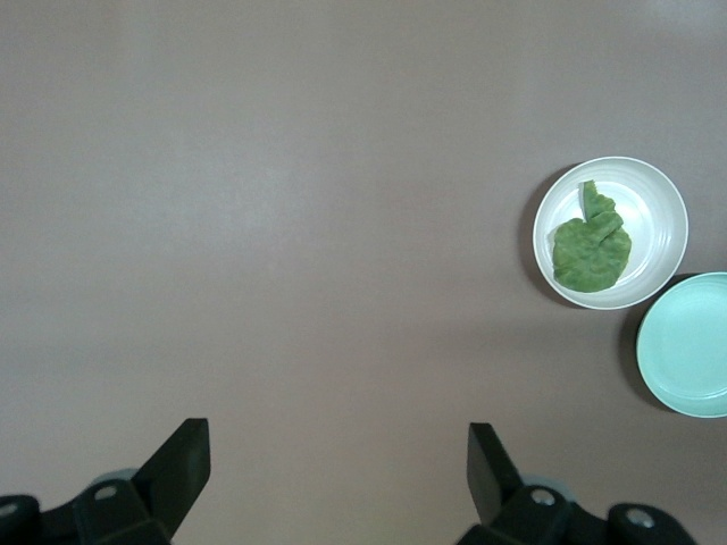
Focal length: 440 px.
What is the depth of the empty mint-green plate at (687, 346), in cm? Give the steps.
Physical span ~ 18.5 cm
Edges: (680, 281), (680, 413)
Span in the image = 413 - 281 = 132 px
Distance from the camera = focal length * physical span / span in the image = 440 * 18.5 / 132 = 61.7 cm
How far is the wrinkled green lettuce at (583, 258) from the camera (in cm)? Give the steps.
Physical span ~ 11.5 cm
Edges: (566, 286), (615, 209)
Span in the image = sqrt((615 - 566)**2 + (286 - 209)**2) = 91 px
Distance from the camera = focal length * physical span / span in the image = 440 * 11.5 / 91 = 55.6 cm
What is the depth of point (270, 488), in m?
0.647
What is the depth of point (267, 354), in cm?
62.3
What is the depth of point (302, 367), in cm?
62.4
